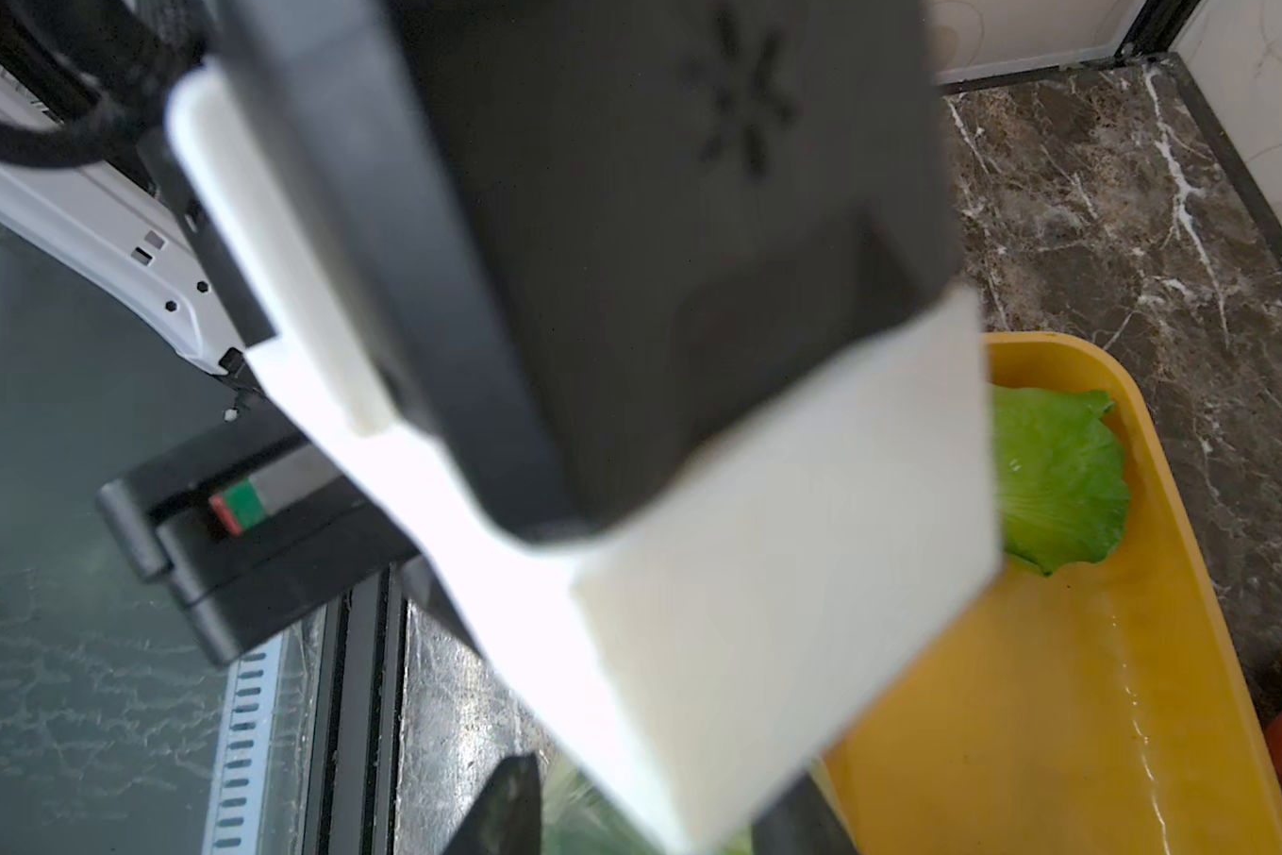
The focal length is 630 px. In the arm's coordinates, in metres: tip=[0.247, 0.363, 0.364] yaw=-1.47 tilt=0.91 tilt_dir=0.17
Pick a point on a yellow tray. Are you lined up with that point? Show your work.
Yellow tray: at (1063, 809)
Where the gripper would land if lowered straight down: (687, 754)
Gap right in the image ≈ 0.223 m
Gap up in the image ≈ -0.026 m
Image right, in the arm's axes = (cos(yaw), sin(yaw)) = (cos(-1.47), sin(-1.47)) = (0.101, -0.995)
Image up, in the arm's axes = (-sin(yaw), cos(yaw)) = (0.995, 0.101)
Move = gap right × image right + gap up × image up = 0.223 × (0.101, -0.995) + (-0.026) × (0.995, 0.101) = (-0.003, -0.225) m
Goal = tip + move = (0.247, 0.363) + (-0.003, -0.225) = (0.244, 0.138) m
Length of the move = √((-0.003)² + (-0.225)²) = 0.225 m
Lined up (within 0.02 m)? 0.225 ≥ 0.02, so no
